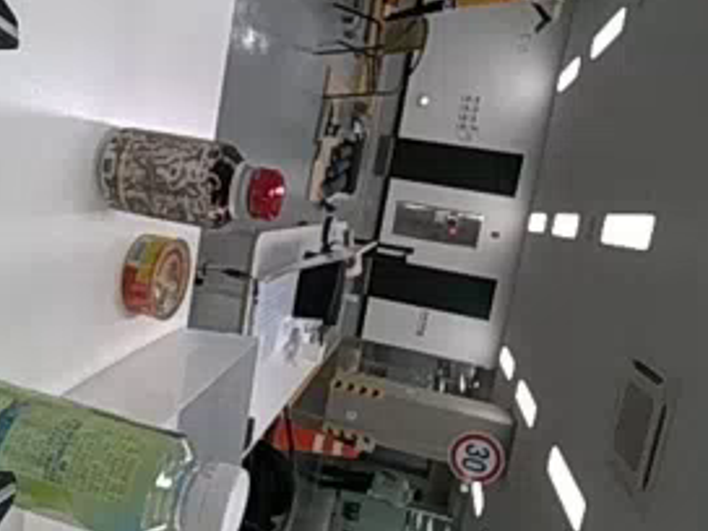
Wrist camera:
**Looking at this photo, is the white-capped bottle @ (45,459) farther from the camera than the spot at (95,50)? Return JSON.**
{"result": false}

